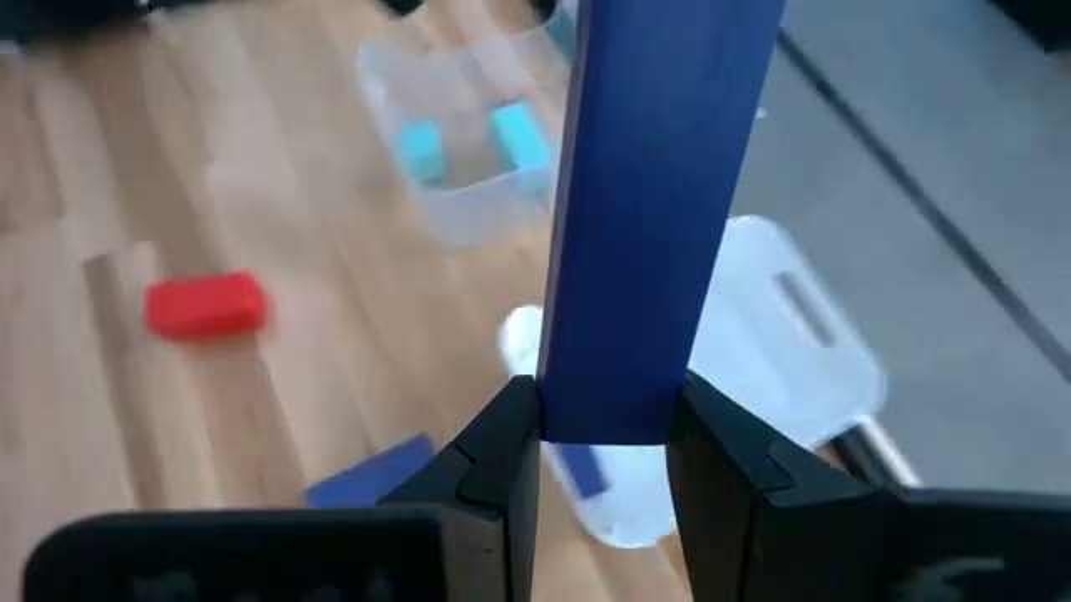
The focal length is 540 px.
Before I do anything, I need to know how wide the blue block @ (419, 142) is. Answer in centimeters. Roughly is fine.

Approximately 3 cm

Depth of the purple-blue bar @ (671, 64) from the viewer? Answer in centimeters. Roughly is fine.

Approximately 7 cm

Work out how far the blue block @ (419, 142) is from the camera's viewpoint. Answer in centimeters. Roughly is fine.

Approximately 40 cm

